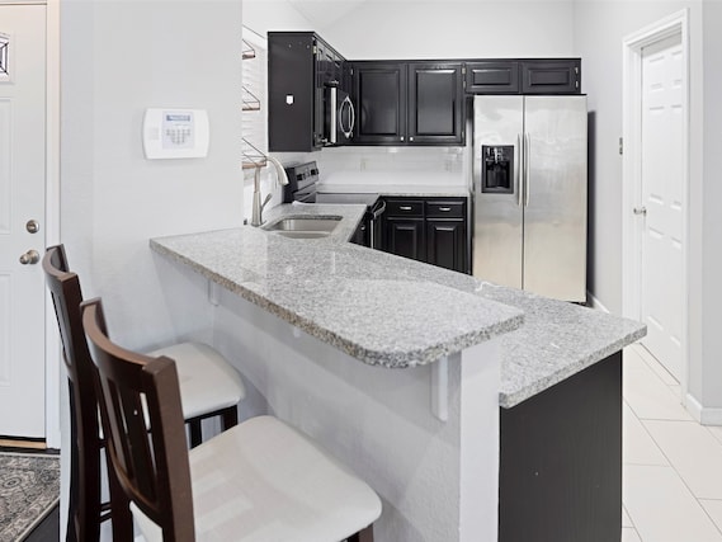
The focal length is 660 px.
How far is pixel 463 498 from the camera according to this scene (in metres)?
1.12

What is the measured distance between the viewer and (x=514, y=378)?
1184 millimetres

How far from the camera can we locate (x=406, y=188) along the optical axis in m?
6.00

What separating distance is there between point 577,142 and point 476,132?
32.2 inches

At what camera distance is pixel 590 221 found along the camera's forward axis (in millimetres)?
5494

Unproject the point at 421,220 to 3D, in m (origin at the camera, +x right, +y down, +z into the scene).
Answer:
(0.53, -0.44, 5.66)

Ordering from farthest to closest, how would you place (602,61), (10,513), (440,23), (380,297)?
(440,23) → (602,61) → (10,513) → (380,297)

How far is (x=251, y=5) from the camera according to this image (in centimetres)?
383

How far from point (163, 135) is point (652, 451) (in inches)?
93.8

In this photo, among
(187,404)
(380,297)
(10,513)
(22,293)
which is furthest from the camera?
(22,293)

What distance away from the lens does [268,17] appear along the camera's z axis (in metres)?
4.18

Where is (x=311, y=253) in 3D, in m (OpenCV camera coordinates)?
(-0.13, -0.05, 1.77)

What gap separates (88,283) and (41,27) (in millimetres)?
1473

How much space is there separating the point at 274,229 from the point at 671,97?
242cm

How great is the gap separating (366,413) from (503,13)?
5489 mm

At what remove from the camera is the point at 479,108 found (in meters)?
5.34

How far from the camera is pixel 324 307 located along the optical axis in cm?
114

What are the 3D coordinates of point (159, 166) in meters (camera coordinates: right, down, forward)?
(-0.59, -0.30, 1.94)

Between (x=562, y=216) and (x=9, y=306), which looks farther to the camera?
(x=562, y=216)

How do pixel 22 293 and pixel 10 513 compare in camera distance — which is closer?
pixel 10 513

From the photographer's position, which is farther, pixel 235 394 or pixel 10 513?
pixel 10 513

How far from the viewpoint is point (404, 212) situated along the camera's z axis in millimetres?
5657

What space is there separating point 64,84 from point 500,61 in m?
4.65
